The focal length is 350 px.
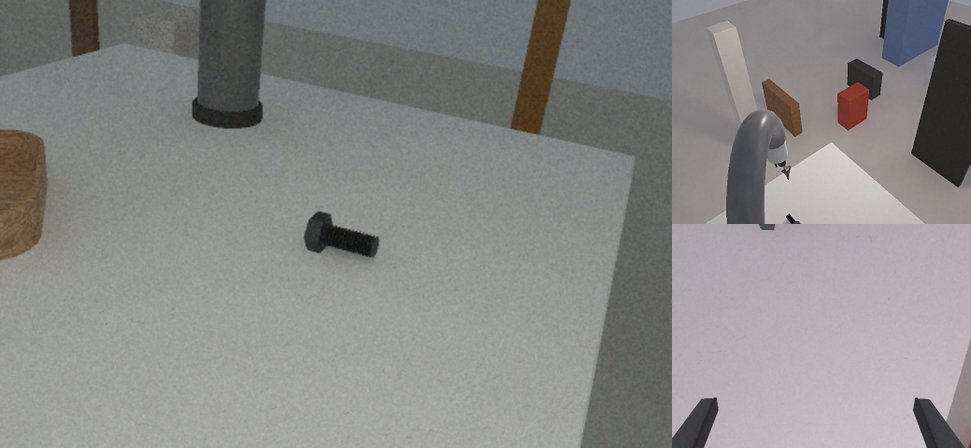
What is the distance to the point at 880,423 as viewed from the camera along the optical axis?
1.635 feet

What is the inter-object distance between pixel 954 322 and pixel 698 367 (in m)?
0.327

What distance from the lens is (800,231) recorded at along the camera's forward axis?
365 mm

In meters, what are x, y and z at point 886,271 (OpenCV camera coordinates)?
(0.073, -0.072, 0.387)

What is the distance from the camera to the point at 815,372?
45.4 centimetres

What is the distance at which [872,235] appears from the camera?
14.46 inches

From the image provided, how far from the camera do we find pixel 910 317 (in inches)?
16.35

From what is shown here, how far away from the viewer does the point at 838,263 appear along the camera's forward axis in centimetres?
38.2

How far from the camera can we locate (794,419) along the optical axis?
49.4cm

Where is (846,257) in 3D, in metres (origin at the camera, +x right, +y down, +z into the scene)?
(0.028, -0.087, 0.379)

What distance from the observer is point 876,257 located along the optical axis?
37.9 centimetres

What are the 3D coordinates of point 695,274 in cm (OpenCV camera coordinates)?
(-14.1, -6.9, 38.8)

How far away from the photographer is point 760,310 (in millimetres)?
410
